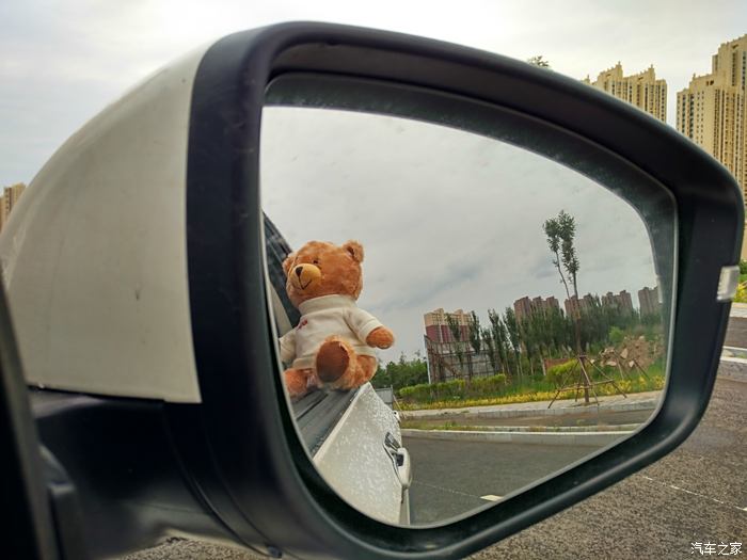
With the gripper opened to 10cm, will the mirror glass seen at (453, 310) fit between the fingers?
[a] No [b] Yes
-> a
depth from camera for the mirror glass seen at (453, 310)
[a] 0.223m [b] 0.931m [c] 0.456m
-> c
